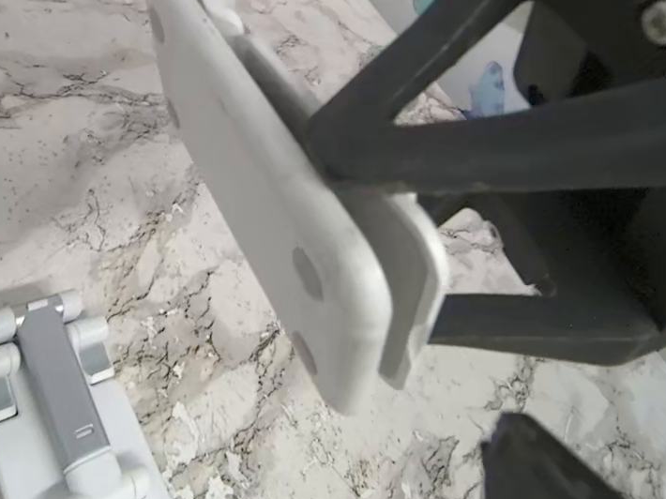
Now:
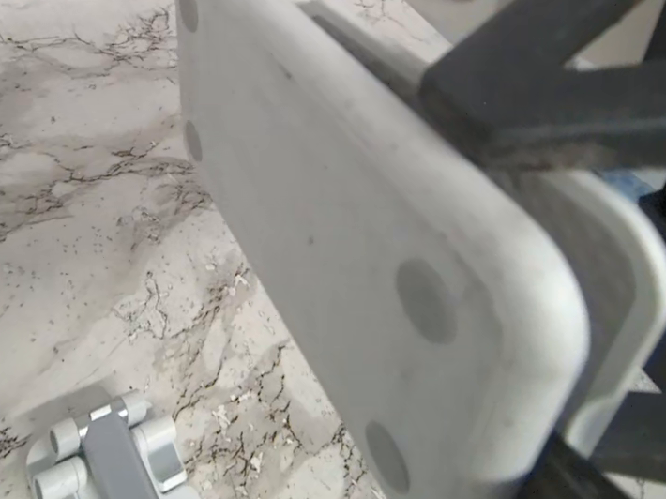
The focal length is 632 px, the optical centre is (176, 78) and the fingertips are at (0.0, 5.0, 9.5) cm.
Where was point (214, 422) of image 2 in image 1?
[142, 331]
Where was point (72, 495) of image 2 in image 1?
[4, 377]
